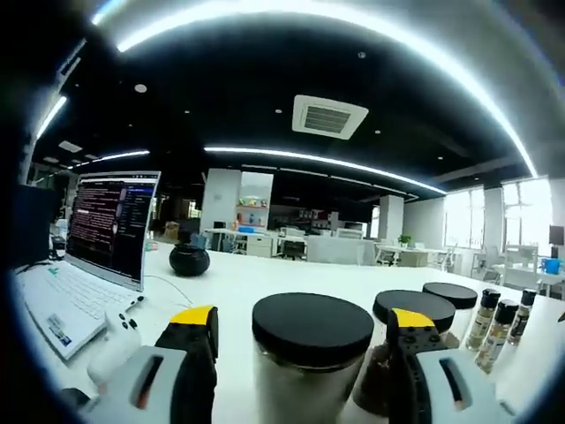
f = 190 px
<question>depth from camera for the white bench at (256, 282)
Measure in feet. No need to be exact.</question>
<answer>2 feet.</answer>
<question>How far from the camera would you say the point at (333, 102) is? Measure in feet. No need to be exact.</question>
<answer>6 feet.</answer>
<question>What's the depth of the point at (434, 202) in this frame? Measure in feet. No need to be exact.</question>
<answer>16 feet.</answer>
<question>which one closer to camera, the point at (314, 330) or the point at (289, 250)?</question>
<answer>The point at (314, 330).</answer>
<question>Is it the case that the flat black lid at (312, 352) lies farther from the camera than the point at (286, 96)?</question>
<answer>No.</answer>
<question>Report the depth value at the point at (244, 211). Measure in feet. No need to be exact.</question>
<answer>13 feet.</answer>
<question>Now find how far the flat black lid at (312, 352) is from the point at (333, 102). Measure in feet. No need to be exact.</question>
<answer>8 feet.</answer>
